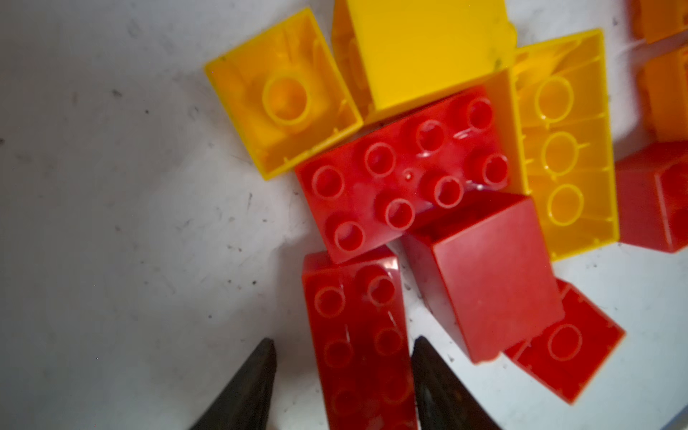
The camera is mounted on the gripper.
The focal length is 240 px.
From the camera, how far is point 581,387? 8.4 cm
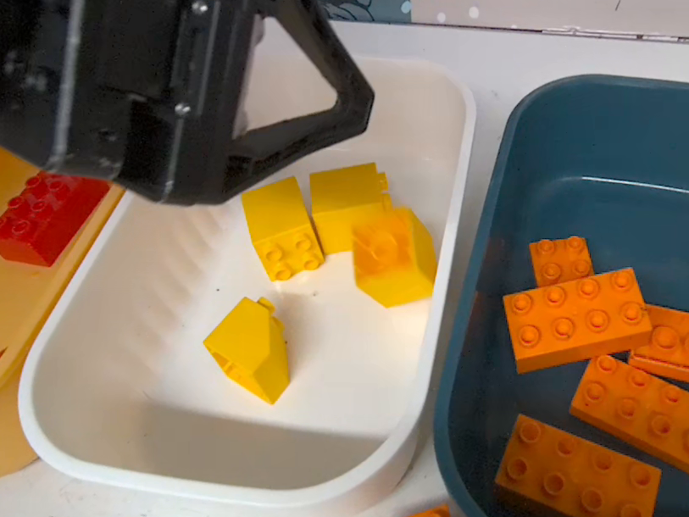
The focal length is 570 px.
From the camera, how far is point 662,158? 30.8 cm
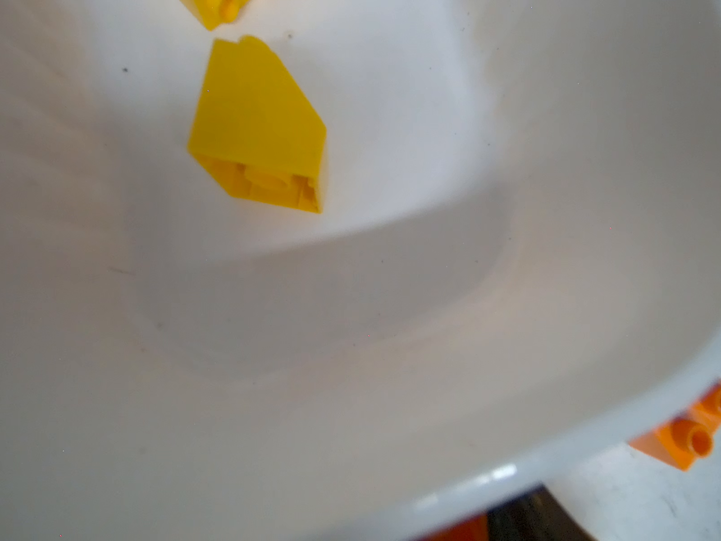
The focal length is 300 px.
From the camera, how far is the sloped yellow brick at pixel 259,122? 7.5 cm
